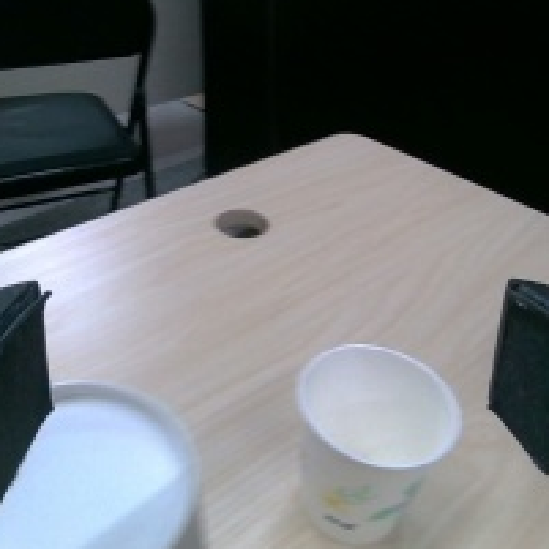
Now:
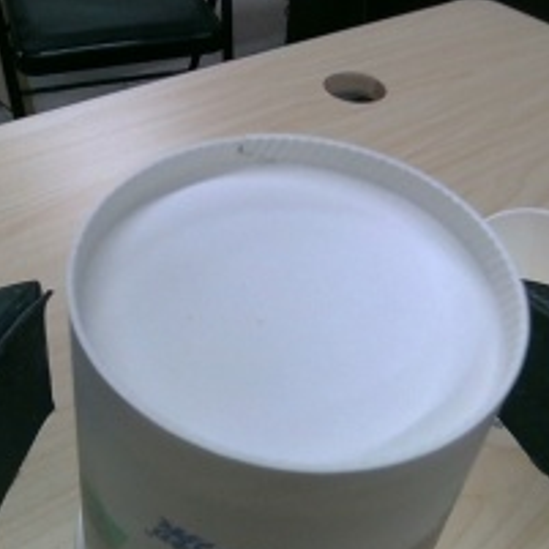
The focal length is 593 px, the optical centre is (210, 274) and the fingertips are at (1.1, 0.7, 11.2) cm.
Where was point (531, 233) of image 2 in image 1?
[358, 366]
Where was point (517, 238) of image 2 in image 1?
[349, 370]
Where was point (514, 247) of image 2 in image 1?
[347, 377]
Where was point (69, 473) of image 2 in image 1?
out of view
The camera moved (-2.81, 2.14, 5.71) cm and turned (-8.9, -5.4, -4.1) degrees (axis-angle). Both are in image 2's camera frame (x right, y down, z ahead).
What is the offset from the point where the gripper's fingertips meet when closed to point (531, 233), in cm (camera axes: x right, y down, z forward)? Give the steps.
In image 1: (358, 366)
Lens distortion: small
Without the rotation = (358, 366) rotated by (8.9, 5.4, 4.1) degrees = (413, 287)
Shift in x = 413 − 531 = -118 px
Pixels from centre = 413 − 210 = 203 px
Depth = (focal length × move right − pixels from centre × move ahead) ÷ shift = (593 × (-2.81) − 203 × 5.71) ÷ (-118) = (-1666.33 − 1159.13) ÷ (-118) = -2825.46 ÷ (-118) = 23.9 cm
Right of the camera = (x − centre x) × depth ÷ focal length = (531 − 210) × 23.9 ÷ 593 = 12.9 cm
Down from the camera = (y − centre y) × depth ÷ focal length = (233 − 274) × 23.9 ÷ 593 = -1.7 cm
Offset = (right, down, depth) − fingertips = (12.9, -1.7, 23.9) − (1.1, 0.7, 11.2) = (11.8, -2.4, 12.7) cm
Between the fingers? no
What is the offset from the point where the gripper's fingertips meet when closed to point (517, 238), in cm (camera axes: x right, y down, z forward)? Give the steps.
In image 1: (349, 370)
Lens distortion: small
Without the rotation = (349, 370) rotated by (8.9, 5.4, 4.1) degrees = (403, 290)
Shift in x = 403 − 517 = -114 px
Pixels from centre = 403 − 210 = 193 px
Depth = (focal length × move right − pixels from centre × move ahead) ÷ shift = (593 × (-2.81) − 193 × 5.71) ÷ (-114) = (-1666.33 − 1102.03) ÷ (-114) = -2768.36 ÷ (-114) = 24.3 cm
Right of the camera = (x − centre x) × depth ÷ focal length = (517 − 210) × 24.3 ÷ 593 = 12.6 cm
Down from the camera = (y − centre y) × depth ÷ focal length = (238 − 274) × 24.3 ÷ 593 = -1.5 cm
Offset = (right, down, depth) − fingertips = (12.6, -1.5, 24.3) − (1.1, 0.7, 11.2) = (11.5, -2.2, 13.1) cm
Between the fingers? no
